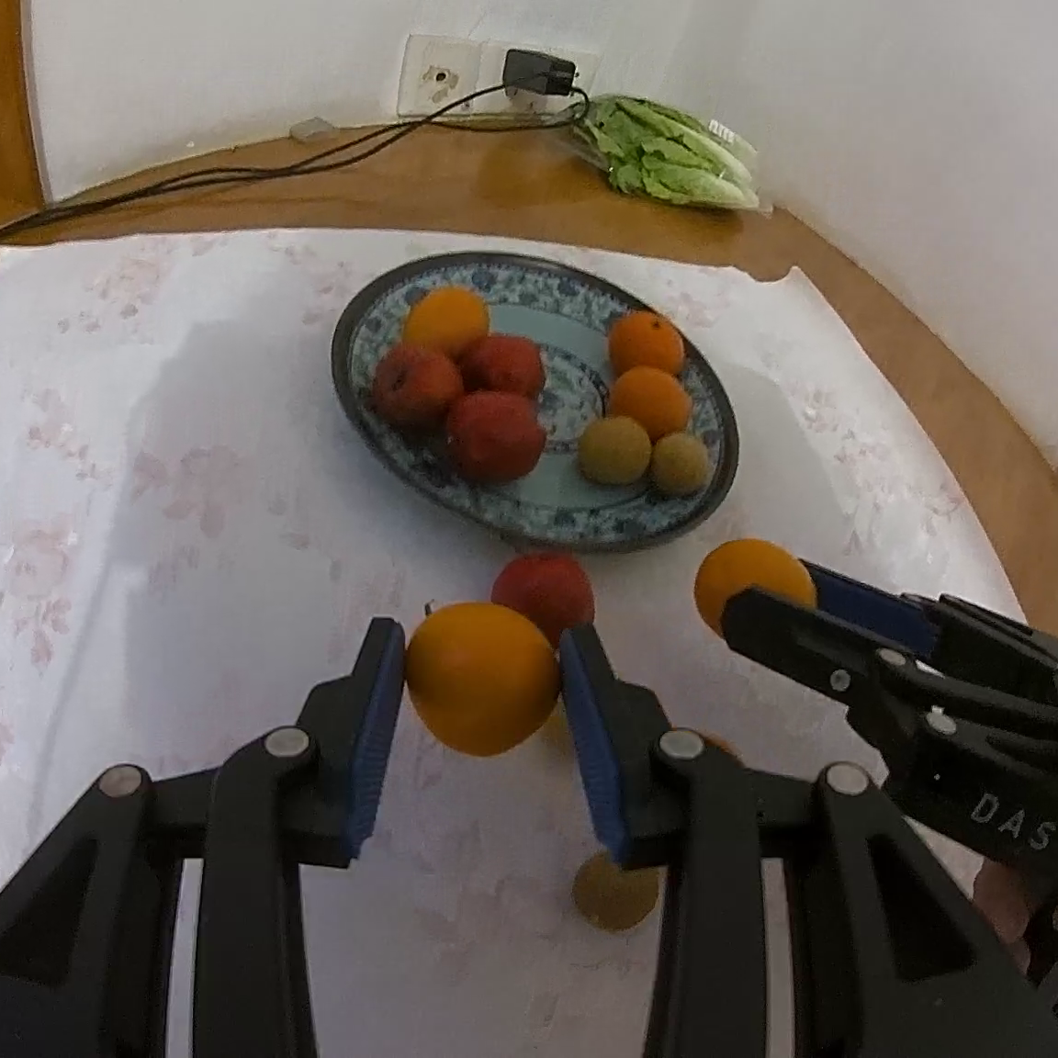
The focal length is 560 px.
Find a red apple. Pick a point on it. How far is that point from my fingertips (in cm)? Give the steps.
Where the fingertips would meet: at (474, 638), depth: about 13.1 cm
Red apple: at (543, 588), depth: about 15.7 cm
Ahead = object depth - fingertip depth = 15.7 - 13.1 = 2.6 cm
Right of the fingertips: about 1.9 cm
Down from the fingertips: about -0.8 cm
Total distance = sqrt(ahead^2 + right^2 + down^2) = sqrt(2.6^2 + 1.9^2 + (-0.8)^2) = 3.3 cm
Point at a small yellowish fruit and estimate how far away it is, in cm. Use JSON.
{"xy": [616, 894], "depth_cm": 11.5}
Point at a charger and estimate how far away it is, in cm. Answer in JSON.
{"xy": [538, 72], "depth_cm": 42.8}
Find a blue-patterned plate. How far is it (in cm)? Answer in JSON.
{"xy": [345, 379], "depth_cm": 20.2}
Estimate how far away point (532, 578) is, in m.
0.158
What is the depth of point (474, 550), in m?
0.190
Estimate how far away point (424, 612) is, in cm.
17.3
